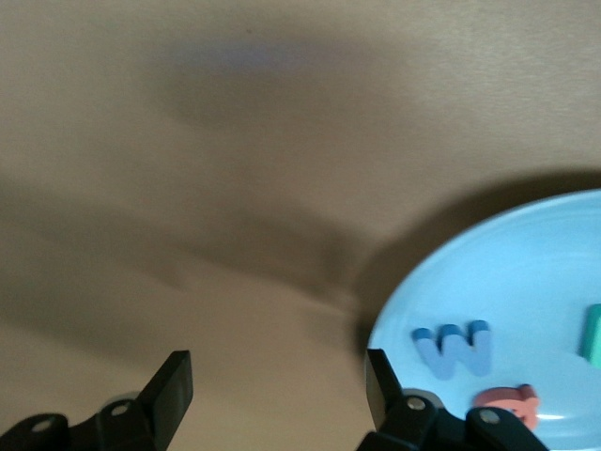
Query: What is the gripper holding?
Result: Nothing, as far as can be seen.
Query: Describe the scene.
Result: A light blue plate sits on a plain beige surface, partly cut off by the right edge of the photo. On it are a blue W-shaped piece, a reddish piece and part of a green piece. Two black gripper fingers reach in from the bottom, and soft shadows fall across the surface.
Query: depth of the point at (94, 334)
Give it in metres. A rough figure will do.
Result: 0.25 m
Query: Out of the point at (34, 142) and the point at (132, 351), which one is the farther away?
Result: the point at (132, 351)
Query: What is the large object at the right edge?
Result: It is a round, light blue plate.
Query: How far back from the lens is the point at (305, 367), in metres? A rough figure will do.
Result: 0.23 m
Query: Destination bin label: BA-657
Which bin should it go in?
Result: It should go in bin BA-657.
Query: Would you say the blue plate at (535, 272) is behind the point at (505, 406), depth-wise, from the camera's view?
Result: nope
